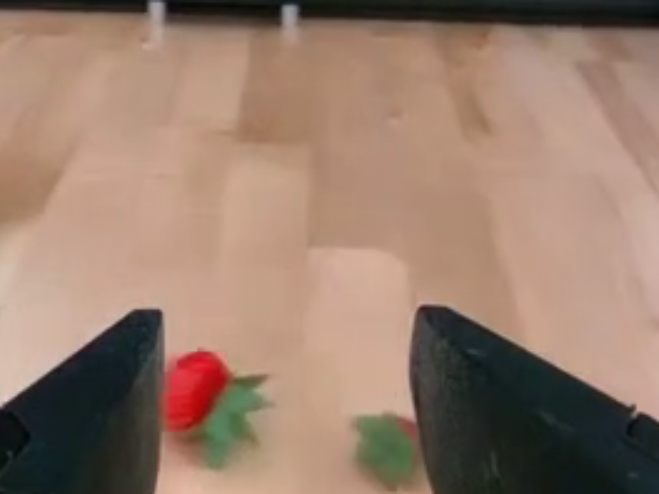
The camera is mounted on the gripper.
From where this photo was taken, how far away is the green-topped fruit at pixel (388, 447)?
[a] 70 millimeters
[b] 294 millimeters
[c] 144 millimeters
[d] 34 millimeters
b
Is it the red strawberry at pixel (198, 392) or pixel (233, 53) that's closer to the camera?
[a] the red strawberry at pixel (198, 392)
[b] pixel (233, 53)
a
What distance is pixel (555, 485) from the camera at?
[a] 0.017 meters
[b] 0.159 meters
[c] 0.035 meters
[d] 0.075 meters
d
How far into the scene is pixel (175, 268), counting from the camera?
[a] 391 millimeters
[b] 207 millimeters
a
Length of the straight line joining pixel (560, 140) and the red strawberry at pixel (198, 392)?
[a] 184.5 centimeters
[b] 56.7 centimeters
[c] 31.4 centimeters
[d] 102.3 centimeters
c
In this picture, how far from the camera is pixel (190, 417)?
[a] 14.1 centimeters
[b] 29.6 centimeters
b
